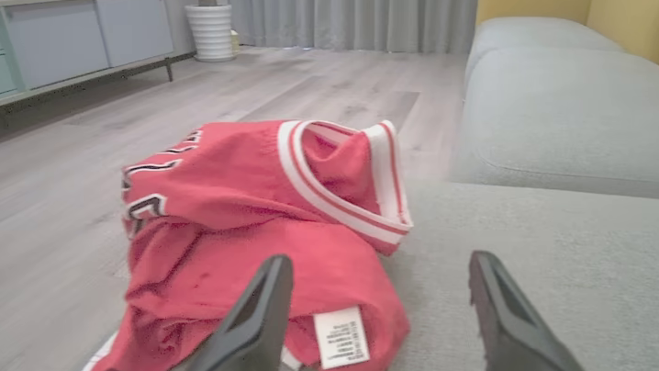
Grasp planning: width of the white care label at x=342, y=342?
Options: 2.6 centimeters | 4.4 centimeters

2.6 centimeters

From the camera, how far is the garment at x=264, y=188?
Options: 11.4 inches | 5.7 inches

11.4 inches

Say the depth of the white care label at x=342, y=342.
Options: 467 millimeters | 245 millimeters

245 millimeters

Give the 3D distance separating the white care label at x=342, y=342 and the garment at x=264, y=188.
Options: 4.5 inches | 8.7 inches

4.5 inches

